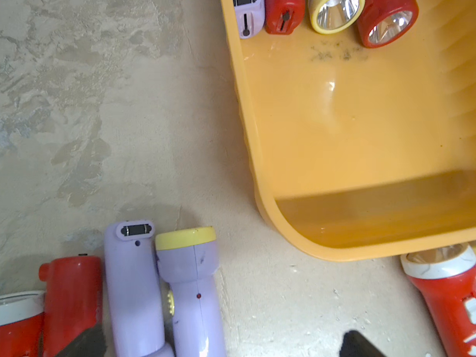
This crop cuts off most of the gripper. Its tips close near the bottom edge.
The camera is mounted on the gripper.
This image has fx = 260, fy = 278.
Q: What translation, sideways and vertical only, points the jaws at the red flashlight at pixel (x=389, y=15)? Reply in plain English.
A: Adjust 5.7 inches to the right and 4.7 inches up.
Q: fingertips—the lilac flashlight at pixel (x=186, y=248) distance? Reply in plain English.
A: Distance is 3.4 inches.
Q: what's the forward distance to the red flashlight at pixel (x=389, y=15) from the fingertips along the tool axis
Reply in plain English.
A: The red flashlight at pixel (x=389, y=15) is 8.3 inches ahead.
